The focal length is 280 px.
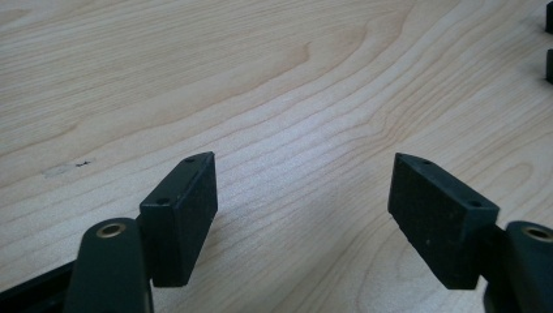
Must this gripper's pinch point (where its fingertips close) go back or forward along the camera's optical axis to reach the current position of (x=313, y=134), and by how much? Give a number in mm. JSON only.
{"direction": "forward", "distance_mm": 27}

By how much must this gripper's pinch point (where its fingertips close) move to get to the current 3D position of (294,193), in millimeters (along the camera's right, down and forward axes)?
(-2, 8, 9)

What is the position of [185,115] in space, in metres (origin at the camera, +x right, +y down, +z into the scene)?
(-0.044, -0.020, 0.137)

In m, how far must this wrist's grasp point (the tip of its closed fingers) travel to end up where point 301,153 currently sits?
0.02

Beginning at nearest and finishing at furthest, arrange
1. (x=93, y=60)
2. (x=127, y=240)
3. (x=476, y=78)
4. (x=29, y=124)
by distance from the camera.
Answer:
(x=127, y=240) → (x=29, y=124) → (x=93, y=60) → (x=476, y=78)

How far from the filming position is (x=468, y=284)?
0.07m

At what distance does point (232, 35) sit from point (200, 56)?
27 millimetres

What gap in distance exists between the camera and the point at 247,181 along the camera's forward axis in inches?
4.82

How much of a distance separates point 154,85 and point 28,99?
0.06m

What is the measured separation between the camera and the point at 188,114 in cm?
13.7

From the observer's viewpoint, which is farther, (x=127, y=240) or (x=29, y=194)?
(x=29, y=194)

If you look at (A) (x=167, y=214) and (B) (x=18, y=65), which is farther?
(B) (x=18, y=65)

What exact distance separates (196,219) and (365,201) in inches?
3.04

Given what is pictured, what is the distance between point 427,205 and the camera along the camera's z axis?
8.0cm

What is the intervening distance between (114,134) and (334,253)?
0.354ft

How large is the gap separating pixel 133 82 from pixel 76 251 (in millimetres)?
84

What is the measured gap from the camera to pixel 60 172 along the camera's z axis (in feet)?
0.37

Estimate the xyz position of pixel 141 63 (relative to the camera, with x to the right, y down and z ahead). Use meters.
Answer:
(-0.072, -0.050, 0.151)

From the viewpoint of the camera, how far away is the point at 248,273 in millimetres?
103

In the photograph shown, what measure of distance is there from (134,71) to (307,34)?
106 millimetres

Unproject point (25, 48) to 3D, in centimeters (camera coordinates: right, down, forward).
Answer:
(-13.0, -5.6, 14.6)

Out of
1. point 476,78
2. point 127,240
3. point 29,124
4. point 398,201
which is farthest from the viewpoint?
point 476,78

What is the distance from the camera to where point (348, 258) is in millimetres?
110

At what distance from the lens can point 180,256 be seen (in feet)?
0.22

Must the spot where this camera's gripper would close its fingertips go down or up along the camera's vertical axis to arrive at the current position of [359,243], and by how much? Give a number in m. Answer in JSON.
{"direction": "down", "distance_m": 0.028}

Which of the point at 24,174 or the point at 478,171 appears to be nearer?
the point at 24,174

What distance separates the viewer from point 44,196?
108 millimetres
